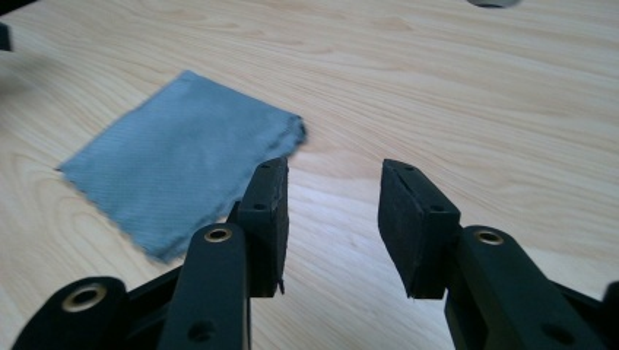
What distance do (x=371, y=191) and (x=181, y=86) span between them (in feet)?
0.62

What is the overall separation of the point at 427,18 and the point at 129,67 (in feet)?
0.94

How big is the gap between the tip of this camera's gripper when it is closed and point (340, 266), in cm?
5.7

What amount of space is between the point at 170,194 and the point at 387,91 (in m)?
0.17

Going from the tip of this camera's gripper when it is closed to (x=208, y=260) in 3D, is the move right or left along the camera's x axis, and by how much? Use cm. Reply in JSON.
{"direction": "left", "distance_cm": 2.9}

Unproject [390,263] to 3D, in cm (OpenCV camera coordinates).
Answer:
(3.9, 4.3, 15.2)

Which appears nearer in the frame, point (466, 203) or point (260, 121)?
point (466, 203)

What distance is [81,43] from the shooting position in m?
0.35

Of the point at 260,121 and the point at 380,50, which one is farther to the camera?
the point at 380,50

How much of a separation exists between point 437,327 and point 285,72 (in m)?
0.21

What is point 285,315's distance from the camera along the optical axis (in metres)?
0.14

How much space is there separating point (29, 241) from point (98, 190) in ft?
0.15

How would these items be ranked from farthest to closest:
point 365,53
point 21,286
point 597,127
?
1. point 365,53
2. point 597,127
3. point 21,286

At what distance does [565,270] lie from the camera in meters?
0.14

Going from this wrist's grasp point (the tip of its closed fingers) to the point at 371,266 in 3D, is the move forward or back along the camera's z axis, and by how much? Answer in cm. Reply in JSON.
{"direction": "forward", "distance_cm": 4.0}

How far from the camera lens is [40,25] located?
39.4 centimetres

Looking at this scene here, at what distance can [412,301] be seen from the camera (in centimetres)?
14.0

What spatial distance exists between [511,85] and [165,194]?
246 mm

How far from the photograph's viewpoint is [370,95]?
234 millimetres

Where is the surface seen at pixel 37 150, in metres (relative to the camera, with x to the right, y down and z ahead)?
(-0.205, -0.018, 0.237)

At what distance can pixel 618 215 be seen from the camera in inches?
6.09

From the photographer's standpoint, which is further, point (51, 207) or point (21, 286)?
point (51, 207)

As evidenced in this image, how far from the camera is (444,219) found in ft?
0.22

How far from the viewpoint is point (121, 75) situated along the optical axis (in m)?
0.29

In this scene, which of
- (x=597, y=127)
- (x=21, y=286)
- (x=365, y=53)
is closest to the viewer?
(x=21, y=286)

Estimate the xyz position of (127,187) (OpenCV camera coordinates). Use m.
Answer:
(-0.116, 0.008, 0.203)

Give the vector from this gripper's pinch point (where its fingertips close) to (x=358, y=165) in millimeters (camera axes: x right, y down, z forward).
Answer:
(21, -12, 81)
